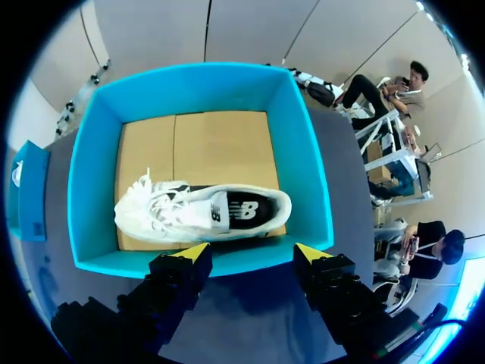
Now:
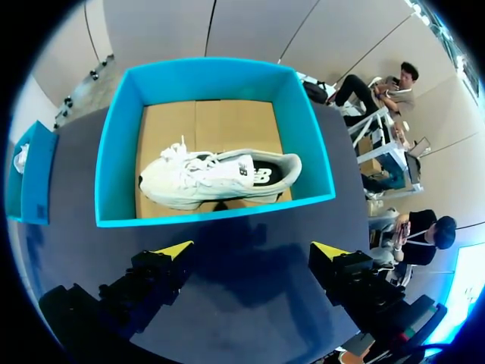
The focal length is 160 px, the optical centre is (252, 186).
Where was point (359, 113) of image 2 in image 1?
[368, 115]
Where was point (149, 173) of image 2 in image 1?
[121, 208]
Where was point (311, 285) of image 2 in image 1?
[303, 316]
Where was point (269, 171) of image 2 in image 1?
[255, 204]
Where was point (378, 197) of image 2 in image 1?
[386, 204]
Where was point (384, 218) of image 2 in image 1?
[392, 229]
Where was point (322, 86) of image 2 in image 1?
[329, 86]
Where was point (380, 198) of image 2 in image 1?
[388, 204]
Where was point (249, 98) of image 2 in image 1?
[238, 109]
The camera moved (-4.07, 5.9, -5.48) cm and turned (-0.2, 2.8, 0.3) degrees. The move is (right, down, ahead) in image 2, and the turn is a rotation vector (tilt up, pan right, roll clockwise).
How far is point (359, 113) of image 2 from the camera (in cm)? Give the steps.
Match in image 1: (368, 115)
Lens distortion: too large to triangulate
Estimated depth ~ 166.8 cm
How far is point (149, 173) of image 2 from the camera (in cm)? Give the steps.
Match in image 1: (121, 208)
Lens distortion: too large to triangulate
Estimated depth ~ 23.7 cm
